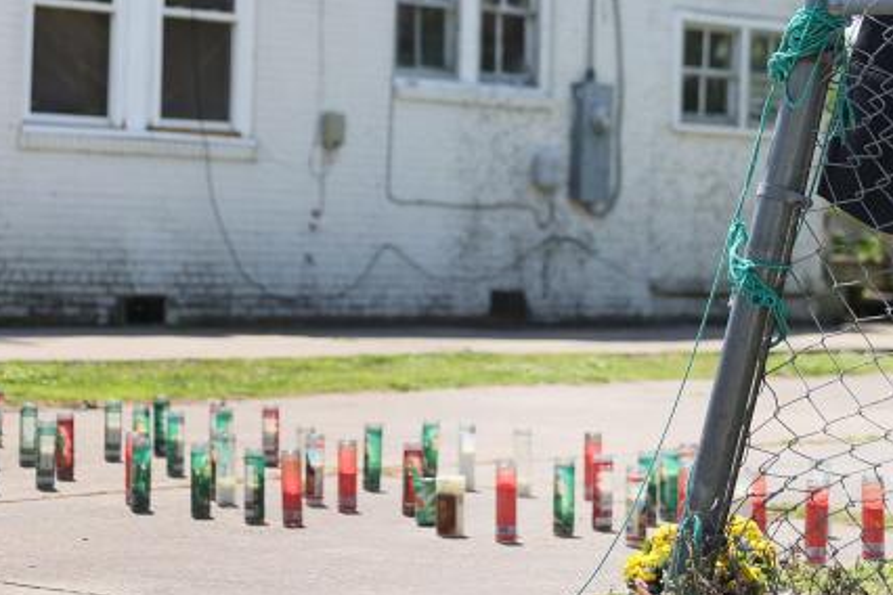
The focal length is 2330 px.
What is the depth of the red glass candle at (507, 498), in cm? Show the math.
Opposite edges: (506, 462), (506, 545)
Physical size ~ 27.4 cm
Size in the image = 545 - 462 = 83 px
Depth = focal length * physical size / size in the image = 2330 * 27.4 / 83 = 769.2 cm
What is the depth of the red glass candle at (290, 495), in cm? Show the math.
Opposite edges: (290, 451), (293, 529)
Physical size ~ 26.3 cm
Size in the image = sqrt((293 - 290)**2 + (529 - 451)**2) = 78 px
Depth = focal length * physical size / size in the image = 2330 * 26.3 / 78 = 785.6 cm
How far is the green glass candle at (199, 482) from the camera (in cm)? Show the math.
Opposite edges: (201, 443), (200, 520)
Physical size ~ 26.1 cm
Size in the image = sqrt((201 - 200)**2 + (520 - 443)**2) = 77 px
Depth = focal length * physical size / size in the image = 2330 * 26.1 / 77 = 789.8 cm
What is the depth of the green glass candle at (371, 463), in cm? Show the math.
Opposite edges: (373, 424), (372, 493)
Physical size ~ 26.1 cm
Size in the image = sqrt((373 - 372)**2 + (493 - 424)**2) = 69 px
Depth = focal length * physical size / size in the image = 2330 * 26.1 / 69 = 881.3 cm
